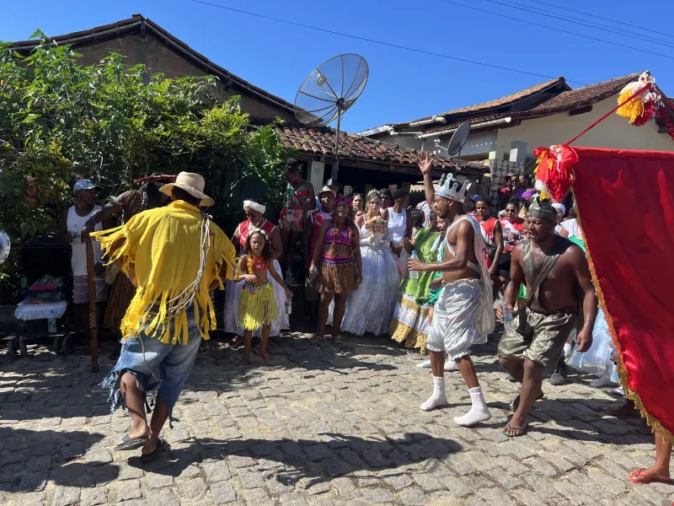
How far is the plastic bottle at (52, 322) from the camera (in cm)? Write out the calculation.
Opposite edges: (51, 312), (52, 333)
True size ~ 23.4 cm
Apparent size = sqrt((52 - 51)**2 + (333 - 312)**2) = 21 px
Focal length ~ 490 px
Depth = focal length * true size / apparent size = 490 * 23.4 / 21 = 546.0 cm
